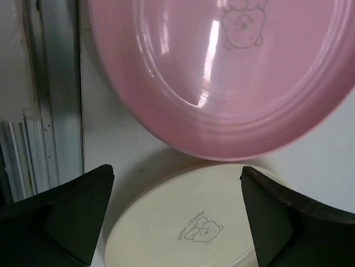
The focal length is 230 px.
how far sideways is the pink plate at (236,89) from the tool tip
Answer in centimeters. Reply in plain English.
Relative to the jaws, the side-to-side position of the pink plate at (236,89) is 4.7 centimeters right.
Advance the TCP 12 centimeters along its approach direction: would it remain short of the pink plate at (236,89)?
no
